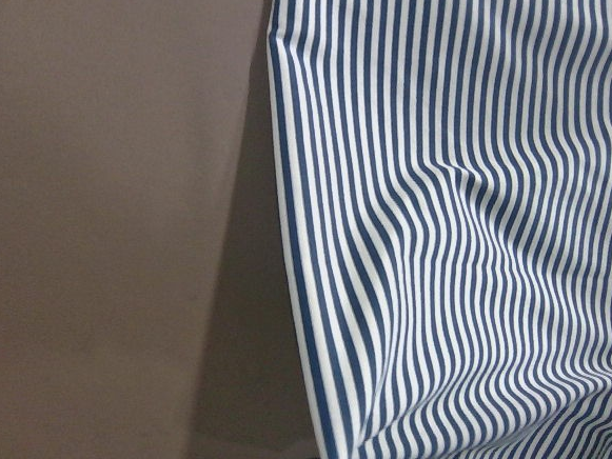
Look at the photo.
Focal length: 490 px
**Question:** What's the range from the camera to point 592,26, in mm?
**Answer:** Maybe 226 millimetres.

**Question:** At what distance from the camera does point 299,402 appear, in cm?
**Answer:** I'd estimate 21.3 centimetres.

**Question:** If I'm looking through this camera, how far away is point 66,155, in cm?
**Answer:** Roughly 18.6 centimetres.

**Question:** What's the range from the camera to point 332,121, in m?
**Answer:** The depth is 0.203 metres.

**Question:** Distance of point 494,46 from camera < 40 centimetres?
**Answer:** yes

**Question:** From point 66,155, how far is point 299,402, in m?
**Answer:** They're about 0.139 metres apart.

